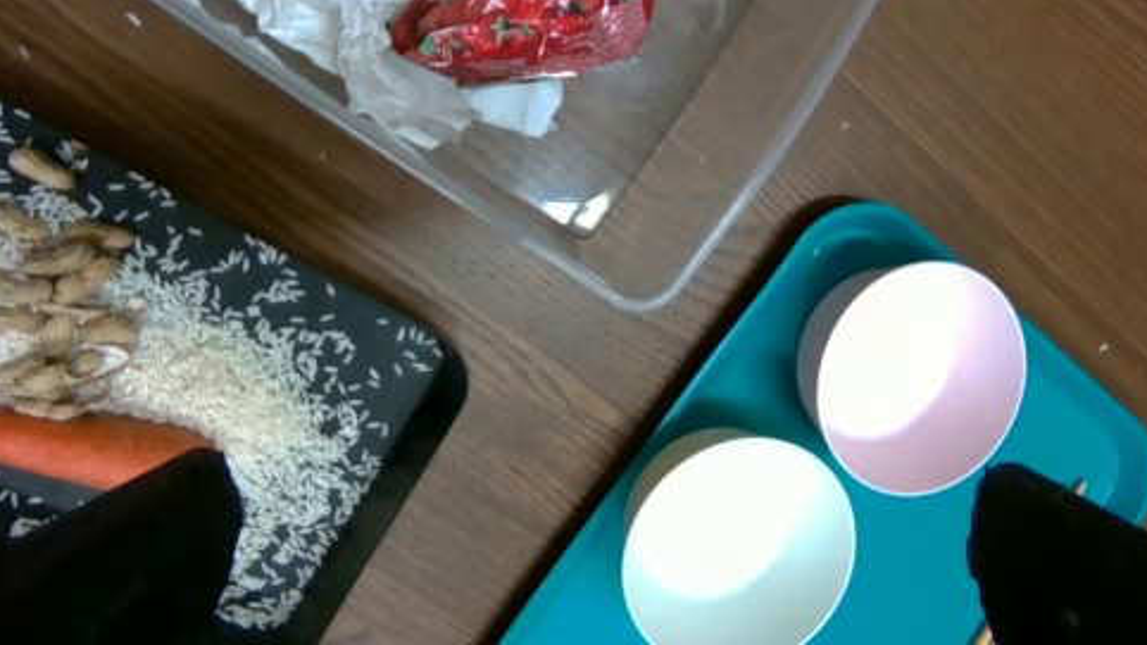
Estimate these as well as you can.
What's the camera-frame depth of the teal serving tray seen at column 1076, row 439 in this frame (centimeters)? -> The teal serving tray seen at column 1076, row 439 sits about 47.2 cm away.
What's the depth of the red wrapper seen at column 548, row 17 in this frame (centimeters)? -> The red wrapper seen at column 548, row 17 sits about 31.0 cm away.
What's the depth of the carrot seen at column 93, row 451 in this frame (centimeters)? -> The carrot seen at column 93, row 451 sits about 32.2 cm away.
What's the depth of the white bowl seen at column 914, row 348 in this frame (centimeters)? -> The white bowl seen at column 914, row 348 sits about 41.9 cm away.
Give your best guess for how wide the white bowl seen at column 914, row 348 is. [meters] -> About 0.120 m.
